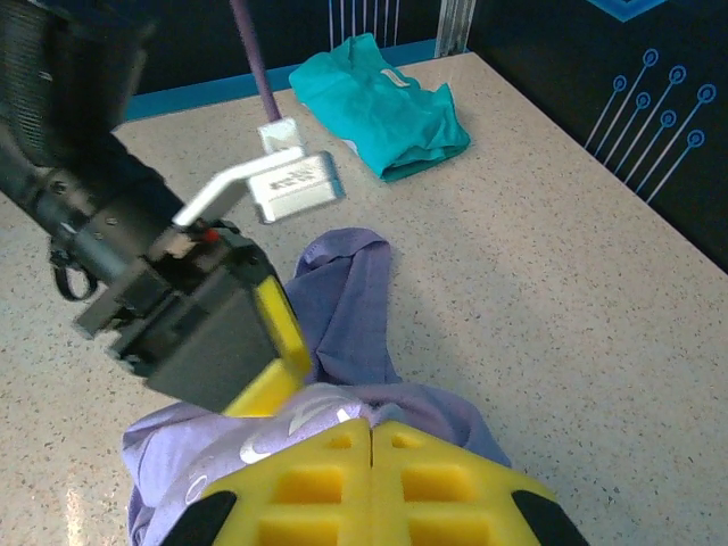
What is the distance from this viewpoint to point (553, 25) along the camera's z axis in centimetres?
56.9

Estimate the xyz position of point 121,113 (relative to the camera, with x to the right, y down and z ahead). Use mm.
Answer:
(-107, -72, 193)

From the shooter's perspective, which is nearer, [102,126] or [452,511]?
[452,511]

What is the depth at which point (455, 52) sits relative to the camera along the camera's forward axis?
2.472 ft

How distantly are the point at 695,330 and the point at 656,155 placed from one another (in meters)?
0.20

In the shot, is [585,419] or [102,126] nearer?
[102,126]

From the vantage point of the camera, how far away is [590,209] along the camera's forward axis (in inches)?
19.76

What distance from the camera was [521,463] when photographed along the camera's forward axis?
336 mm

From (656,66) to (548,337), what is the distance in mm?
316

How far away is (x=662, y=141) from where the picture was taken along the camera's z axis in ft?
1.57

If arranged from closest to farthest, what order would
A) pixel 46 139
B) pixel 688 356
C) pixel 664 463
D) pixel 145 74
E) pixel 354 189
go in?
pixel 46 139 < pixel 664 463 < pixel 688 356 < pixel 354 189 < pixel 145 74

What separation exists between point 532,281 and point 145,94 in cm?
57.8

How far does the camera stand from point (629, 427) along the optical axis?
1.164 ft

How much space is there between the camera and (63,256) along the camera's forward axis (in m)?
0.21

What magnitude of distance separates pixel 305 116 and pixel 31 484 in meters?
0.48

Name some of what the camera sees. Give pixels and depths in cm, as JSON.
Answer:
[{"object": "cloth", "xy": [347, 308], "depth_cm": 39.1}]

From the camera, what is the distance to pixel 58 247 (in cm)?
20.6

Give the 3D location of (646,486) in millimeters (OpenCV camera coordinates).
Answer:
(209, 156, 328)
